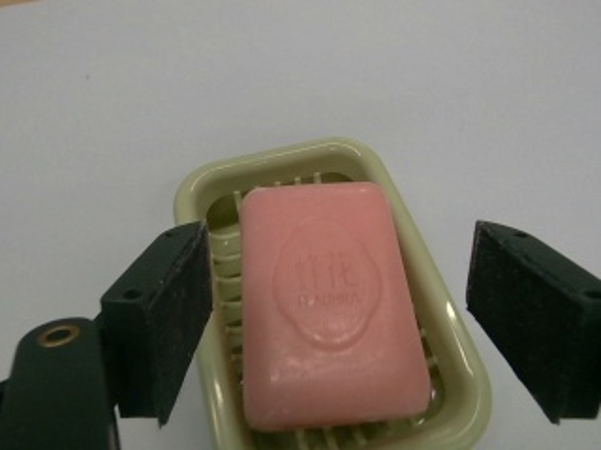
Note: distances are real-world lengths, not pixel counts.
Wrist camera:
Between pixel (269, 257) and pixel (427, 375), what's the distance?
5.8 cm

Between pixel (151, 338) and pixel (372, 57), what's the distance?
22.4 cm

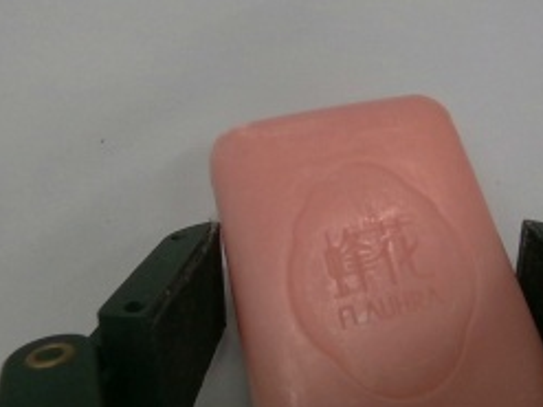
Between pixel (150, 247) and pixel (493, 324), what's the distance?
7.9 cm

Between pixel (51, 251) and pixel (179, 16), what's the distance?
7.7 cm

